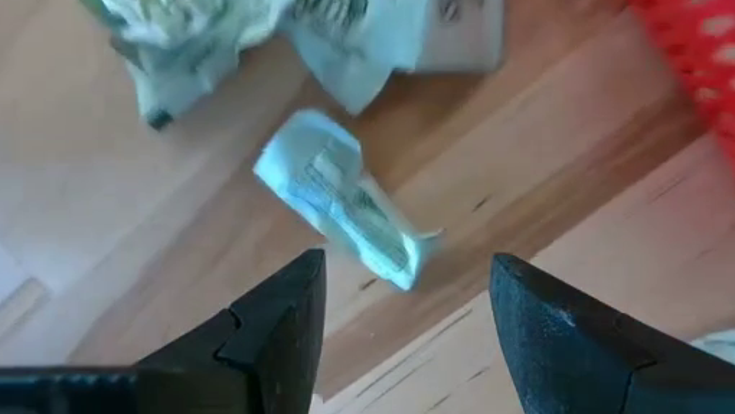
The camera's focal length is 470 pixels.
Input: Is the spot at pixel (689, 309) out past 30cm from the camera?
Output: no
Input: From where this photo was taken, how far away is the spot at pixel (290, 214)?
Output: ~14.9cm
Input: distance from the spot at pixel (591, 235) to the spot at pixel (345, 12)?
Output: ~10.0cm
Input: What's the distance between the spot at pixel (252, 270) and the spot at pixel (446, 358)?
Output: ~7.1cm
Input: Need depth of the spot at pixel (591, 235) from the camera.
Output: ~14.4cm
